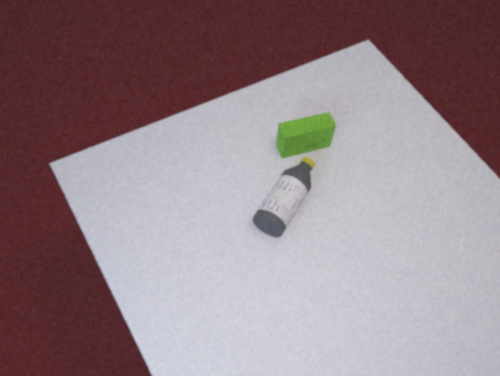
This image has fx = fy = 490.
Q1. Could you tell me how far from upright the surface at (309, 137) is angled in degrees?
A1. 0 degrees

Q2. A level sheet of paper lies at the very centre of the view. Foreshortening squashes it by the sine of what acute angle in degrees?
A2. 58 degrees

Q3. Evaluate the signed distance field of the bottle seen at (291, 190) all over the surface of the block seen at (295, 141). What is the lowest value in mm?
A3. 34 millimeters

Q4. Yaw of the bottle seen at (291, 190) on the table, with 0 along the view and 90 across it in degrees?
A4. 27 degrees

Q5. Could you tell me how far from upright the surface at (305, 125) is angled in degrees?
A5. 89 degrees

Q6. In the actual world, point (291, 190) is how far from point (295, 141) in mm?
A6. 132 millimeters

